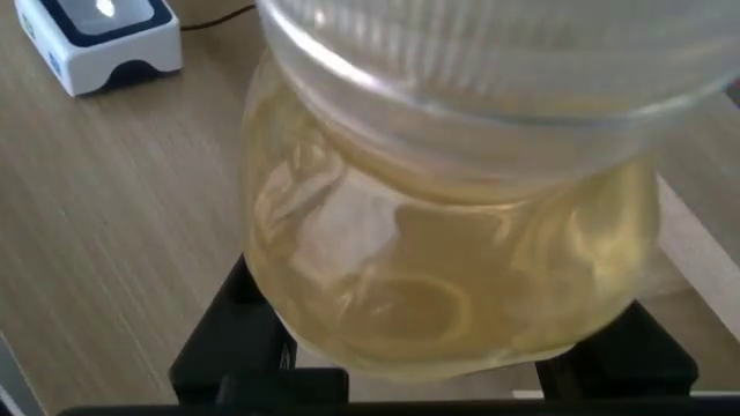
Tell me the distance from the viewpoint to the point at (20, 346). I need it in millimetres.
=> 271 mm.
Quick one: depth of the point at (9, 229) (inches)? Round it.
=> 12 in.
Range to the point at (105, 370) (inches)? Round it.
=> 11 in.
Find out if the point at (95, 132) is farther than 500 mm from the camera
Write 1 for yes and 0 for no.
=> 0
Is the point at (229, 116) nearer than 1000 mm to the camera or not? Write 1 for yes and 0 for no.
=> 1
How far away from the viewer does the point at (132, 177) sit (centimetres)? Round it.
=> 35 cm.
